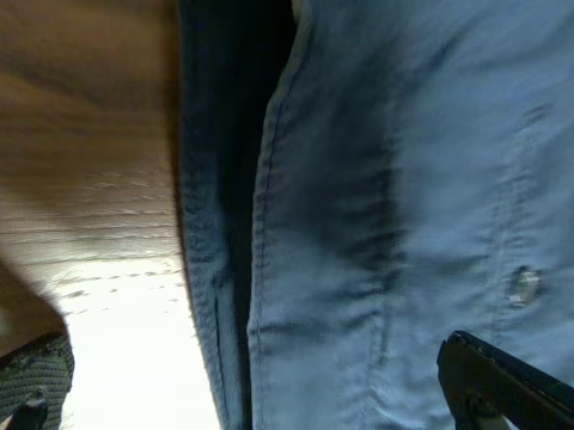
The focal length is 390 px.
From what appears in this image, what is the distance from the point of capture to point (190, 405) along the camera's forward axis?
0.118m

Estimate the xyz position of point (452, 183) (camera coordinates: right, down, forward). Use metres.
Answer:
(0.060, -0.012, 0.146)

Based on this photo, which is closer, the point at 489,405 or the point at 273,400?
the point at 489,405

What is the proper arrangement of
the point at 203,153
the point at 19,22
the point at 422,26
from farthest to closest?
1. the point at 422,26
2. the point at 203,153
3. the point at 19,22

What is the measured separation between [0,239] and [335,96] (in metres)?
0.093

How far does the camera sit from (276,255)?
0.391ft

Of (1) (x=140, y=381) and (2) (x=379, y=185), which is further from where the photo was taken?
(2) (x=379, y=185)

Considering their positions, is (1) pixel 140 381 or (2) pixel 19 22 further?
(1) pixel 140 381

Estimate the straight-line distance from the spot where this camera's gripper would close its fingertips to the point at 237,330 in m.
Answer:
0.025

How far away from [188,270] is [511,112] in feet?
0.434

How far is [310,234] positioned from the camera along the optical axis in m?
0.124

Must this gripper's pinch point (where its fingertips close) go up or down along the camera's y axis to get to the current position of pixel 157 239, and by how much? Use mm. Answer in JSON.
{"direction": "up", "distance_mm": 28}

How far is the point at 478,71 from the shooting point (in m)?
0.138

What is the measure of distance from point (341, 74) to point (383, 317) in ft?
0.280

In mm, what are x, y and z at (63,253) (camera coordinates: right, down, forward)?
(-52, 9, 87)

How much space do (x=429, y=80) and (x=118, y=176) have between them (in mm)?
100

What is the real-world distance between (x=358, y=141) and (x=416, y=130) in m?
0.023

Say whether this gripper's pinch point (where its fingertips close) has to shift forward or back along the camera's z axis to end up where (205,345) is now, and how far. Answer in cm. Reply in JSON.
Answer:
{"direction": "forward", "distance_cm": 1.9}

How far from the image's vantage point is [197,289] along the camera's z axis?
10.8 cm

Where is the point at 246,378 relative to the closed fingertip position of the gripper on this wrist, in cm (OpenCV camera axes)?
(-0.5, 1.9, 3.0)

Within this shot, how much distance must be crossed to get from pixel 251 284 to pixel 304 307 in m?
0.022

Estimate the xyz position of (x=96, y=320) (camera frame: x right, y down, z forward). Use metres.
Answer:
(-0.049, 0.027, 0.095)

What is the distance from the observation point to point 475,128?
0.476ft

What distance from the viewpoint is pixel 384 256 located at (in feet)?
0.451

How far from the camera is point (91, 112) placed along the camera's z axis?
0.082m

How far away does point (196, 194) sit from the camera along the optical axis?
100mm

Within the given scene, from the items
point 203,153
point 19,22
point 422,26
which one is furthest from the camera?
point 422,26
